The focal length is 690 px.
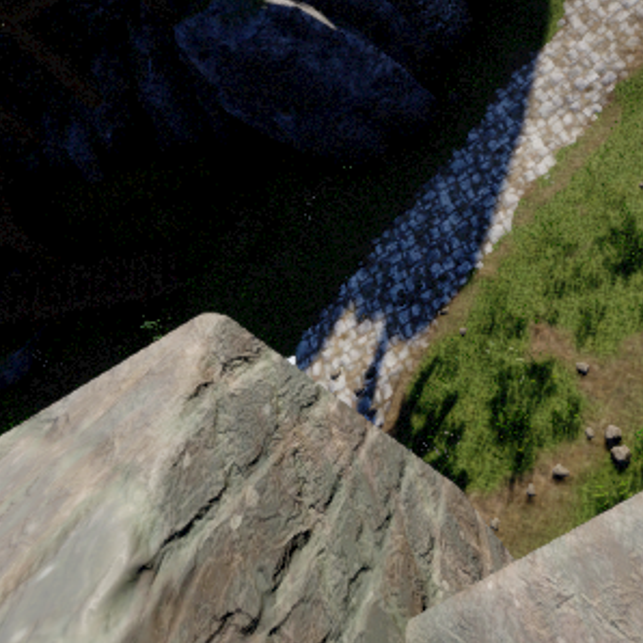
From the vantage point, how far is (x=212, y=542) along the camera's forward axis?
108cm

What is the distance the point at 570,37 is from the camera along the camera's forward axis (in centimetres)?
1706

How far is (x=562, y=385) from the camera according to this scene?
13.3m

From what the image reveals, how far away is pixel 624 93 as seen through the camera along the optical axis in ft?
50.9

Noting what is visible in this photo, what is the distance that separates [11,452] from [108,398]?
23cm

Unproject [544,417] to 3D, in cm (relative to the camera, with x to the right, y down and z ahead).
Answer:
(433, 180, 1321)

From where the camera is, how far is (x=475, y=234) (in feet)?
53.4

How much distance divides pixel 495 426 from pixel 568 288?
328cm

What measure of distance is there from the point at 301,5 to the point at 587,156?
8.14 metres

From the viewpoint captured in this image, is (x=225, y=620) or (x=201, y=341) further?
(x=201, y=341)

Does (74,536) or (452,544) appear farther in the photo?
(452,544)

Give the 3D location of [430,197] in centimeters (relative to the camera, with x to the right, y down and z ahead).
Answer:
(290, -329, 1773)

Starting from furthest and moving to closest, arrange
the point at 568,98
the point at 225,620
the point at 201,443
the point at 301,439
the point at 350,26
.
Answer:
1. the point at 350,26
2. the point at 568,98
3. the point at 301,439
4. the point at 201,443
5. the point at 225,620

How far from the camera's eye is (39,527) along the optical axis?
1112 millimetres

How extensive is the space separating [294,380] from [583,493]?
11.9m

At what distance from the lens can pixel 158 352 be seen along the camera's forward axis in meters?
1.41

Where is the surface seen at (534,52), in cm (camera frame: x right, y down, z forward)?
(596, -755, 1785)

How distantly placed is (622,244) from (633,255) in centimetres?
38

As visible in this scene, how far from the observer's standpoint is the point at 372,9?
18.0m

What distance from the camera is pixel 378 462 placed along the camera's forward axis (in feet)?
5.83

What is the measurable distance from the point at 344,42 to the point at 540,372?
9303mm

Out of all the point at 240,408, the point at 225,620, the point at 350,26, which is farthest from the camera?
the point at 350,26

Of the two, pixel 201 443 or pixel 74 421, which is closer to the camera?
pixel 201 443
